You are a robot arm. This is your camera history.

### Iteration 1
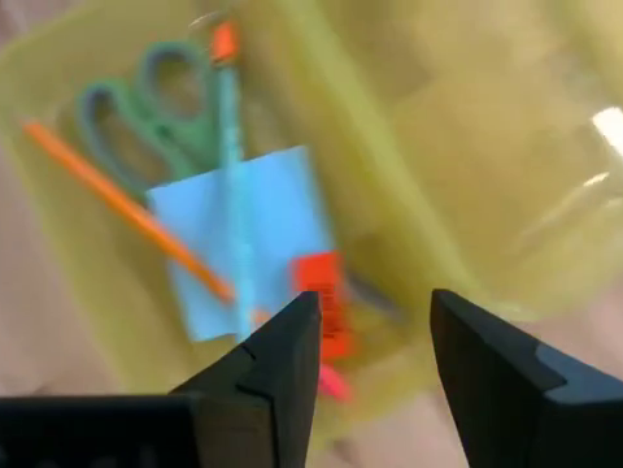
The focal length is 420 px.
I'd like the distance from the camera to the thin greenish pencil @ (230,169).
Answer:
About 202 mm from the camera.
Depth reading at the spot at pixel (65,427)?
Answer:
37 mm from the camera.
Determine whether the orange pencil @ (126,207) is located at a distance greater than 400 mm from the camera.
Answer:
Nope.

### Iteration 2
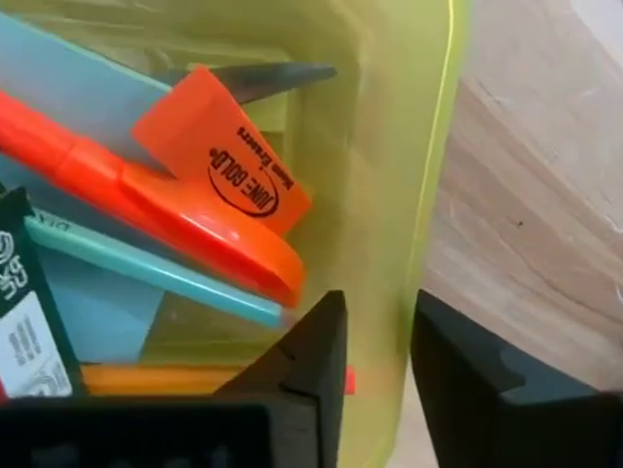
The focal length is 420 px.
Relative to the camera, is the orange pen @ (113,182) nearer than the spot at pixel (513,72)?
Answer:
Yep.
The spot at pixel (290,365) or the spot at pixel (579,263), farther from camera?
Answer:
The spot at pixel (579,263) lies farther out.
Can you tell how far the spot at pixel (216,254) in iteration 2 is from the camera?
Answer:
Looks like 91 mm.
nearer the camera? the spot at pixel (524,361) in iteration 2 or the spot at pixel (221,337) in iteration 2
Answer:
That's the spot at pixel (524,361) in iteration 2.
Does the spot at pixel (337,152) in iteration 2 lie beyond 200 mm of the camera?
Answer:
Nope.
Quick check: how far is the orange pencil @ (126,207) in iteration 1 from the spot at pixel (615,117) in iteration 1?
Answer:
My estimate is 249 mm.
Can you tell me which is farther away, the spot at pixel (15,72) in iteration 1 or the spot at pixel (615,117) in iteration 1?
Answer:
That would be the spot at pixel (15,72) in iteration 1.
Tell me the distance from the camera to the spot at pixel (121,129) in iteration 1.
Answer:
It's about 225 mm away.
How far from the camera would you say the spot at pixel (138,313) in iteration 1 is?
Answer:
It's roughly 219 mm from the lens.
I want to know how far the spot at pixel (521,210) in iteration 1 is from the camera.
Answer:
Estimated at 204 mm.
